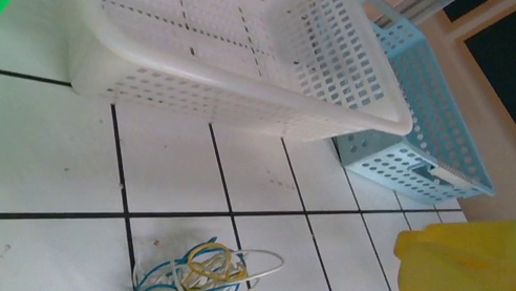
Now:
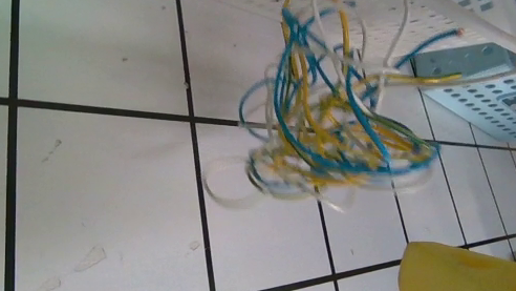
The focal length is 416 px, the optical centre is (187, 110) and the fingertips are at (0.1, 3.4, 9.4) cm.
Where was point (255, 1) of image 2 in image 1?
[178, 110]
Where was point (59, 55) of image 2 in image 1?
[9, 172]
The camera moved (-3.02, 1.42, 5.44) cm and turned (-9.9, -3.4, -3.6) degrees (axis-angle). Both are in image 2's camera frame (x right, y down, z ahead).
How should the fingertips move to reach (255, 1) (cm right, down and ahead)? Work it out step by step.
Match in image 1: (178, 110)
Lens distortion: small
Without the rotation = (178, 110) rotated by (9.9, 3.4, 3.6) degrees = (205, 38)
Parallax in x = 205 - 255 = -50 px
Pixels from centre = 205 - 187 = 18 px
Depth = (focal length * move right - pixels from centre * move ahead) / parallax = (416 * (-3.02) - 18 * 5.44) / (-50) = (-1256.32 - 97.92) / (-50) = -1354.24 / (-50) = 27.1 cm
Right of the camera = (x - centre x) * depth / focal length = (255 - 187) * 27.1 / 416 = 4.4 cm
Down from the camera = (y - centre y) * depth / focal length = (1 - 110) * 27.1 / 416 = -7.1 cm
Offset = (right, down, depth) - fingertips = (4.4, -7.1, 27.1) - (0.1, 3.4, 9.4) = (4.3, -10.5, 17.7) cm
Would the fingertips close on that exact spot? no
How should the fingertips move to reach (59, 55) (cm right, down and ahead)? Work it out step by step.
Match in image 1: (9, 172)
Lens distortion: small
Without the rotation = (9, 172) rotated by (9.9, 3.4, 3.6) degrees = (38, 89)
Parallax in y = 89 - 55 = 34 px
Pixels from centre = 89 - 110 = -21 px
Depth = (focal length * move down - pixels from centre * move ahead) / parallax = (416 * 1.42 - (-21) * 5.44) / 34 = (590.72 - (-114.24)) / 34 = 704.96 / 34 = 20.7 cm
Right of the camera = (x - centre x) * depth / focal length = (59 - 187) * 20.7 / 416 = -6.4 cm
Down from the camera = (y - centre y) * depth / focal length = (55 - 110) * 20.7 / 416 = -2.7 cm
Offset = (right, down, depth) - fingertips = (-6.4, -2.7, 20.7) - (0.1, 3.4, 9.4) = (-6.5, -6.1, 11.3) cm
Would the fingertips close on that exact spot? no
